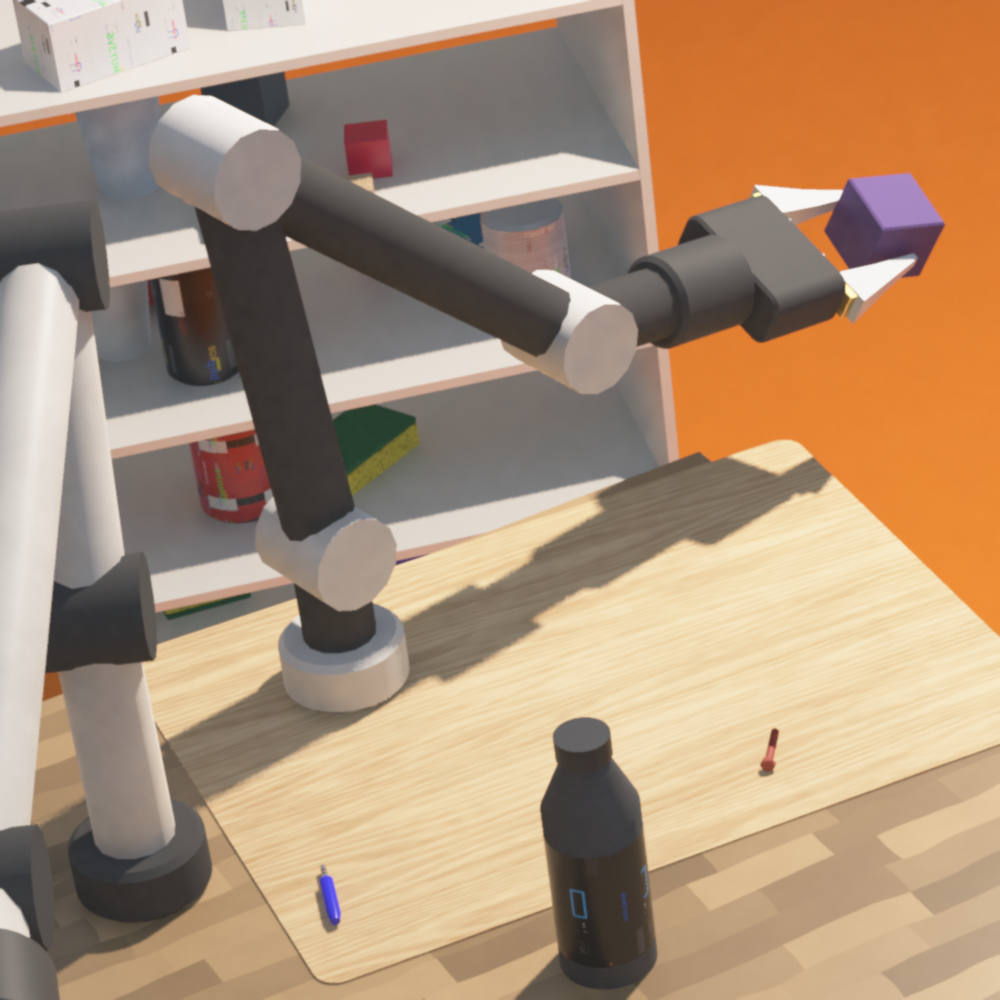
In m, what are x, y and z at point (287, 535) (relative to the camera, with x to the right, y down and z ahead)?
(-0.123, 0.021, 2.092)

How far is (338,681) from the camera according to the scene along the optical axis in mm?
2118

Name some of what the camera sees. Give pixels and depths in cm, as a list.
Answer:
- plug (329,897): 197.8 cm
- bottle (597,861): 185.6 cm

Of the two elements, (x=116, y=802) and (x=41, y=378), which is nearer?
(x=41, y=378)

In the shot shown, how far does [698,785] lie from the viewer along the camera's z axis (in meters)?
2.04

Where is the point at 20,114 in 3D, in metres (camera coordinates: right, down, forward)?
(-0.395, -0.318, 2.969)

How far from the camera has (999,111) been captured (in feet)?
15.11

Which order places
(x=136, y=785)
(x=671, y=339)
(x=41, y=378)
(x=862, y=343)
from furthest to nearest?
1. (x=862, y=343)
2. (x=671, y=339)
3. (x=136, y=785)
4. (x=41, y=378)

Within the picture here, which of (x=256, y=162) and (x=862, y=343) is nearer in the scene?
(x=256, y=162)

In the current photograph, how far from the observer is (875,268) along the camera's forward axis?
2.28 m

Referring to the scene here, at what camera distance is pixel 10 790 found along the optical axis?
5.549 ft

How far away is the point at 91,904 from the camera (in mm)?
1994

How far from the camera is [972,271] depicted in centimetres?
427.0

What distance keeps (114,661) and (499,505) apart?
4.655 ft

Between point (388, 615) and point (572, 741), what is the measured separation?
33.6 cm

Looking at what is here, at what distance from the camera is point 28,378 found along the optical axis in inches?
71.67

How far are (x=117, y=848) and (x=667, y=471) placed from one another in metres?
0.51

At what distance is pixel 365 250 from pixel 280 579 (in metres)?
1.26
